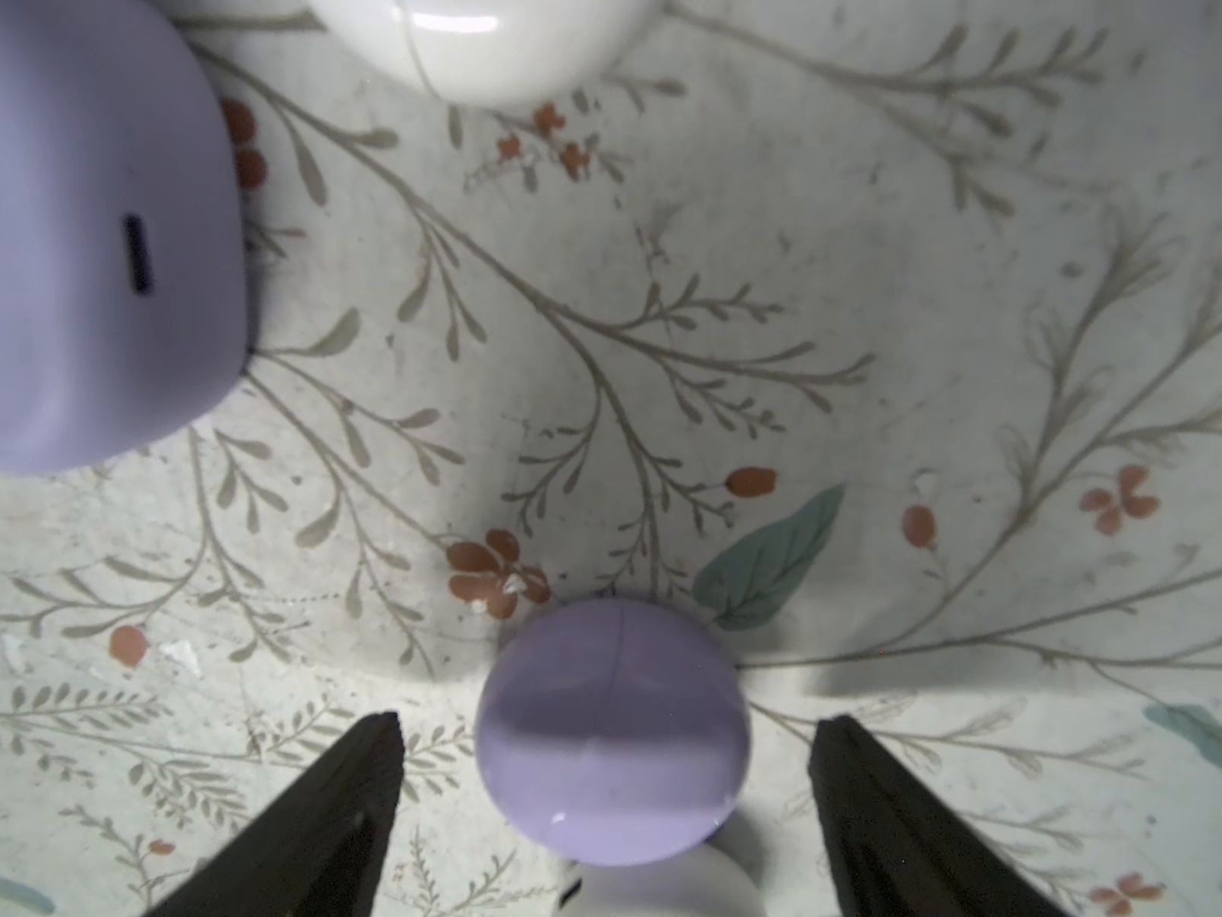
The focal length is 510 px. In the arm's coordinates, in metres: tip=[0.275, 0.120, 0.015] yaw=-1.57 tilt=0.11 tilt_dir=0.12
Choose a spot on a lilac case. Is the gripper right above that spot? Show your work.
Lilac case: pixel (71, 208)
Going straight down, the gripper lands at: (615, 742)
Gap right in the picture ≈ -0.057 m
Gap up in the picture ≈ 0.083 m
Picture right, in the arm's axes = (cos(yaw), sin(yaw)) = (cos(-1.57), sin(-1.57)) = (0.001, -1.000)
Picture up, in the arm's axes = (-sin(yaw), cos(yaw)) = (1.000, 0.001)
Move = gap right × picture right + gap up × picture up = -0.057 × (0.001, -1.000) + 0.083 × (1.000, 0.001) = (0.083, 0.057) m
Target = tip + move = (0.275, 0.120) + (0.083, 0.057) = (0.358, 0.177) m
Distance to move = √(0.083² + 0.057²) = 0.101 m
Lined up (within 0.02 m)? 0.101 ≥ 0.02, so no
